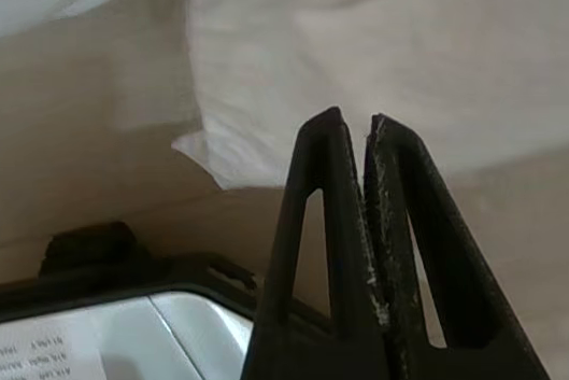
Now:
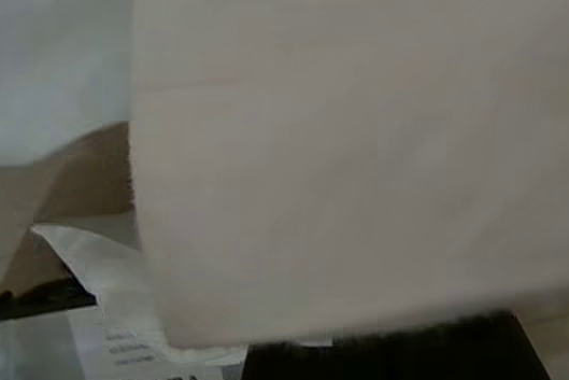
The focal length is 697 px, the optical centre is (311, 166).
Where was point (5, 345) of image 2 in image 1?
out of view
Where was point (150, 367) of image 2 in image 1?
out of view
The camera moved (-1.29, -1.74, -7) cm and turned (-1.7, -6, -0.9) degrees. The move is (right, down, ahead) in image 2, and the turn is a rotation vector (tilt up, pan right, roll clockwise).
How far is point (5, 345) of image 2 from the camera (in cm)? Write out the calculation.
Same point in image 1: out of view, so can't triangulate
Depth ≈ 54.4 cm
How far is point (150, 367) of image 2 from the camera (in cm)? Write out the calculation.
Same point in image 1: out of view, so can't triangulate
Depth ≈ 53.7 cm
